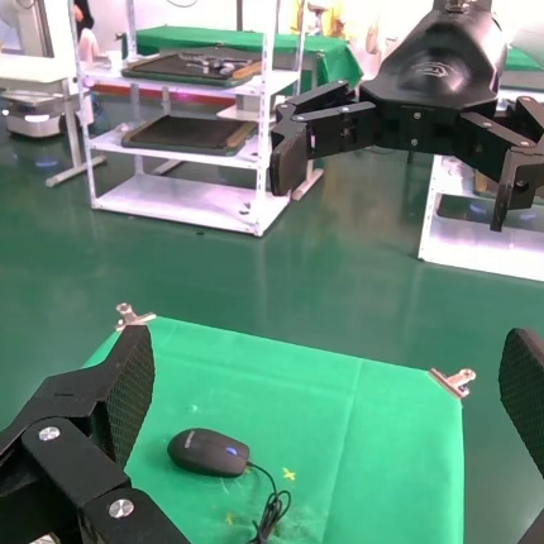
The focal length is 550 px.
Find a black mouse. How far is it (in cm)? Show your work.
Position in the image: (211, 454)
Edges: (168, 444), (247, 460)
Size in pixels = √((247 − 168)² + (460 − 444)²) = 81 px
True size ≈ 9.9 cm
Distance from the camera = focal length × true size ÷ size in pixels = 550 × 9.9 ÷ 81 = 67.2 cm
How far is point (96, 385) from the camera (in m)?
0.124
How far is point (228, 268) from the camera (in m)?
2.443
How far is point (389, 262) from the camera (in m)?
2.550
